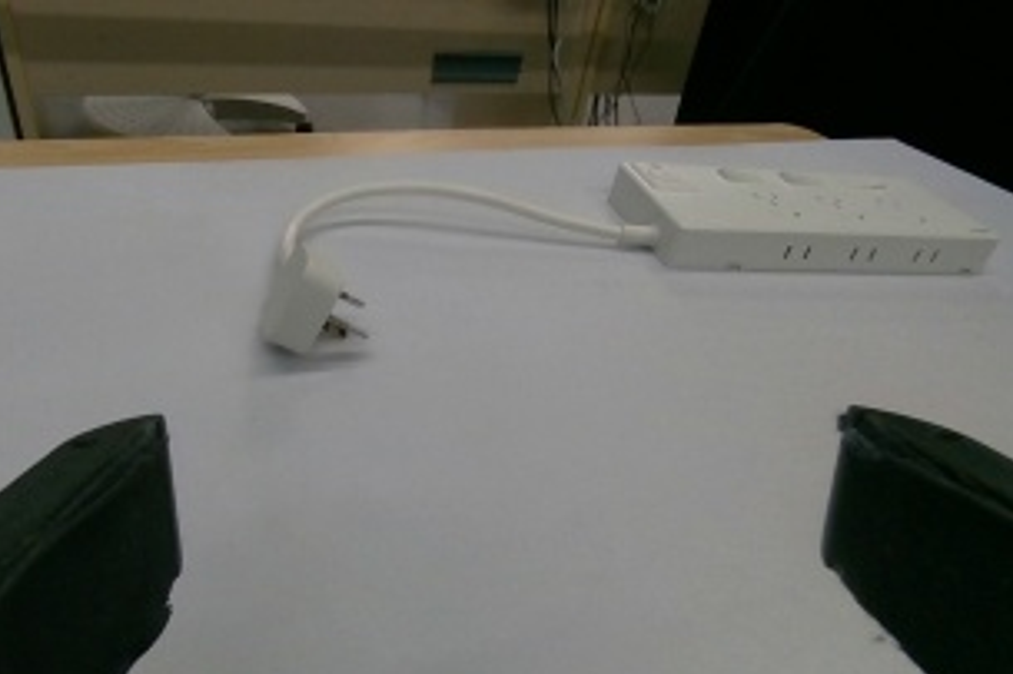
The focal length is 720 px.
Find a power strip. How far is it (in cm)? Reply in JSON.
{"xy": [745, 220], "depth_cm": 39.1}
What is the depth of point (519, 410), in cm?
27.9
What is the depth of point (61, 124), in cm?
147.6
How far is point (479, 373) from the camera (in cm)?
29.5
